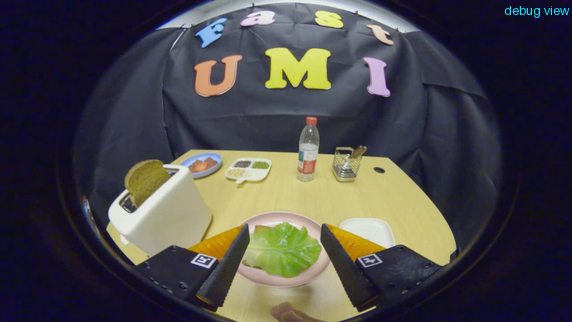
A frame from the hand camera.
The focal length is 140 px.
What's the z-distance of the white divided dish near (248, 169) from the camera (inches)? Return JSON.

{"answer_in": 20.5}

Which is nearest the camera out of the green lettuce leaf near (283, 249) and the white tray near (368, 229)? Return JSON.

{"answer": "green lettuce leaf"}

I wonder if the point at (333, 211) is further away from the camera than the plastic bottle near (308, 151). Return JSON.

{"answer": false}

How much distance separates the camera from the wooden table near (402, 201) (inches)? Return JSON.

{"answer_in": 14.2}

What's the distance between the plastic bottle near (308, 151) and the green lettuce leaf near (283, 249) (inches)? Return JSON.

{"answer_in": 12.7}

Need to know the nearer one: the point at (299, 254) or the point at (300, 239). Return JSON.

{"answer": "point at (299, 254)"}

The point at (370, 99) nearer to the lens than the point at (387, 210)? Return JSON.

{"answer": false}

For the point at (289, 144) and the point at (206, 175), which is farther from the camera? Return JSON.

{"answer": "point at (289, 144)"}

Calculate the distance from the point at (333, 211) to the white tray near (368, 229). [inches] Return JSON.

{"answer_in": 4.5}

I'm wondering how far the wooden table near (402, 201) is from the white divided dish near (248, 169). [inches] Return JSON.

{"answer_in": 22.8}

